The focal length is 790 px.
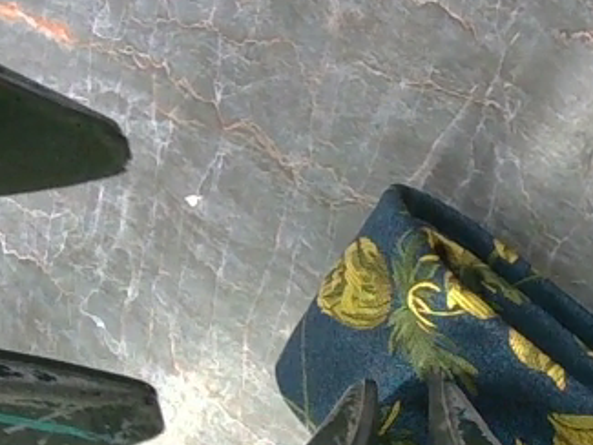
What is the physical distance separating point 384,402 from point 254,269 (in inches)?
3.66

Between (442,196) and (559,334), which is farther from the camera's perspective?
(442,196)

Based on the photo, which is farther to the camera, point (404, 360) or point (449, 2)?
point (449, 2)

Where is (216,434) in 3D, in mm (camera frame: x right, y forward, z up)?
(-25, 249, -67)

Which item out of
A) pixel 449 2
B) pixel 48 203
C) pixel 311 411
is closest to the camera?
pixel 311 411

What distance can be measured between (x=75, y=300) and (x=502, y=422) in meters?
0.197

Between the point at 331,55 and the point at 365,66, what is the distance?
0.012 meters

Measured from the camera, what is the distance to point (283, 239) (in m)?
0.228

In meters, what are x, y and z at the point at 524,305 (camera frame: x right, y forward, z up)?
(0.047, 0.156, -0.017)

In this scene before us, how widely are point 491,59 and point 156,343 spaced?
0.145m

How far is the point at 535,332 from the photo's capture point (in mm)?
150

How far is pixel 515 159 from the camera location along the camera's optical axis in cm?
18.0

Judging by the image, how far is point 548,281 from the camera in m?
0.173

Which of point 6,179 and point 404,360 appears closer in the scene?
point 404,360

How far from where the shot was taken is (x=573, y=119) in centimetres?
17.1

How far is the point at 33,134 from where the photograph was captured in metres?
0.190

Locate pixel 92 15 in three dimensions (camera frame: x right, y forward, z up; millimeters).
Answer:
(-66, 282, 67)

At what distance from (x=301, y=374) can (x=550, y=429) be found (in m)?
0.057

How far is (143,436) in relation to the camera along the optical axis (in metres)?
0.143

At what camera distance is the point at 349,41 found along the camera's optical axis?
0.694ft

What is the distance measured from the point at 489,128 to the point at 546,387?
0.243ft

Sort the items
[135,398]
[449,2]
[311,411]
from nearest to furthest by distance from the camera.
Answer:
[135,398] → [311,411] → [449,2]

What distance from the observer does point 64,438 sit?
0.450 ft
